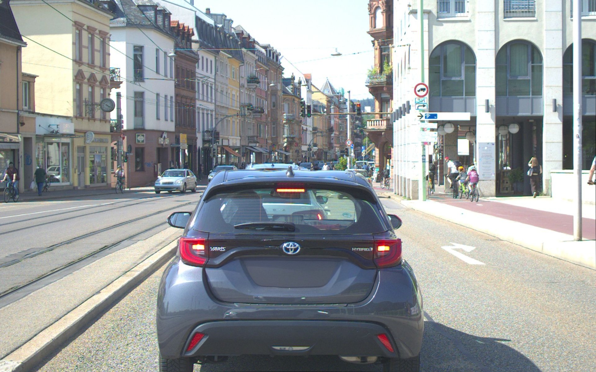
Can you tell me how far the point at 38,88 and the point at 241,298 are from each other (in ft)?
185

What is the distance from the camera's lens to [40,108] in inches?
2394

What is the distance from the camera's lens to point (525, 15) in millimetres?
45572

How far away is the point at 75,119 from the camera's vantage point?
217 feet

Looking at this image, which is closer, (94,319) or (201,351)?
(201,351)

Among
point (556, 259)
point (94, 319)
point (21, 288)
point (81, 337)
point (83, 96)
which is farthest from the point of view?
point (83, 96)

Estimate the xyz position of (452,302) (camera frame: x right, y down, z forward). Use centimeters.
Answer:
(178, 136, 1211)

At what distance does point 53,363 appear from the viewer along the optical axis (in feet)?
26.3

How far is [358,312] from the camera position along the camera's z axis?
6774 millimetres

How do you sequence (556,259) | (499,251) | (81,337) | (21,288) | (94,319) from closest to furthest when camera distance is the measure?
(81,337) < (94,319) < (21,288) < (556,259) < (499,251)

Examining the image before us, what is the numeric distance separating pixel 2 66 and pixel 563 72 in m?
28.2

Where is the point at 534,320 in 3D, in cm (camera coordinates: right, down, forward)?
(241, 139, 1076)

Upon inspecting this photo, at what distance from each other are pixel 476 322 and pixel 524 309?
126cm

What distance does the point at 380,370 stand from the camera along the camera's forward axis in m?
6.74

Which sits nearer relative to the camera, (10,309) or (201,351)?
(201,351)

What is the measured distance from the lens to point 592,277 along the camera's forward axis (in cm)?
1498

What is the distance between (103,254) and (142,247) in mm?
1155

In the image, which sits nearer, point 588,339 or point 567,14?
point 588,339

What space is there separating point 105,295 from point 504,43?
3629cm

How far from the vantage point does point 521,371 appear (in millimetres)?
8055

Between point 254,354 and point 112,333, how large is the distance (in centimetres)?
322

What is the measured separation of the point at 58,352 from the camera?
8.45 meters

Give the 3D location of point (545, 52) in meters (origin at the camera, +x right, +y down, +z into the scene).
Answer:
(10.75, -5.56, 45.80)
